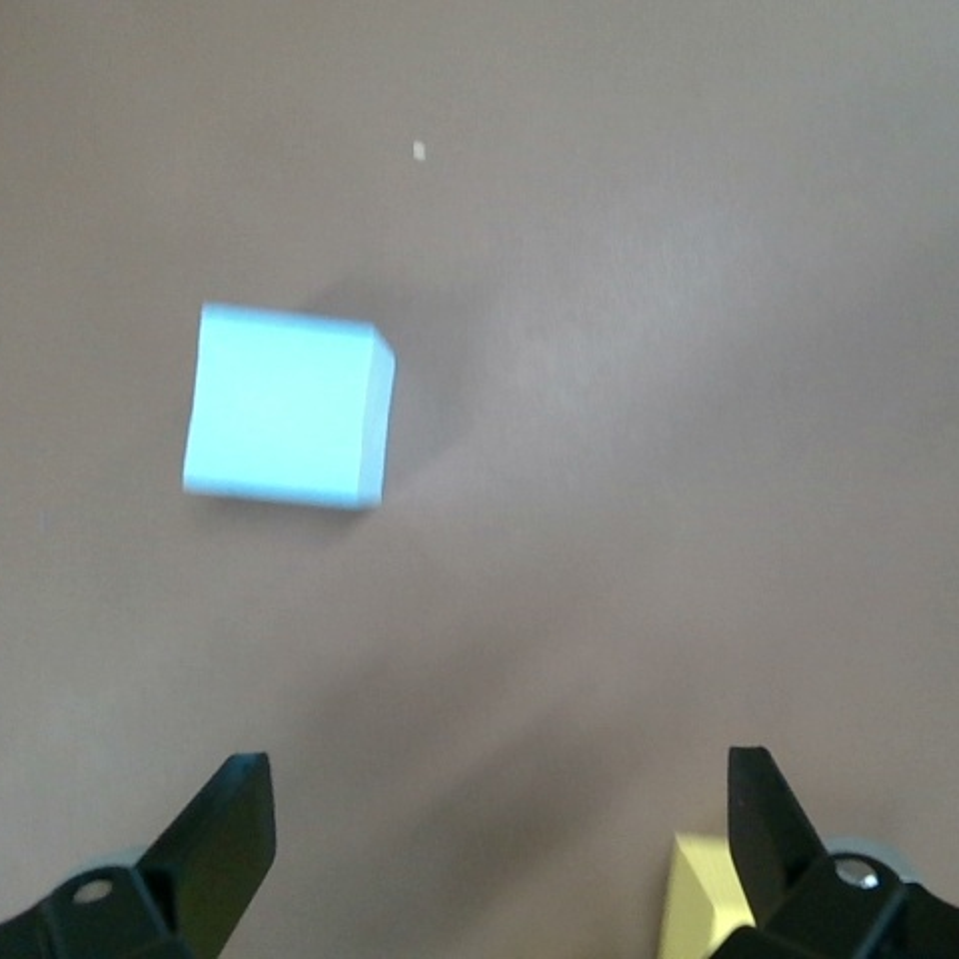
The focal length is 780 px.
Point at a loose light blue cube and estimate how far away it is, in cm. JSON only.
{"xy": [286, 406], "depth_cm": 26.8}
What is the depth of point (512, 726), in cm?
33.2
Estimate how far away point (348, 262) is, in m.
0.33
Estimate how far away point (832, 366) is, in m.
0.34
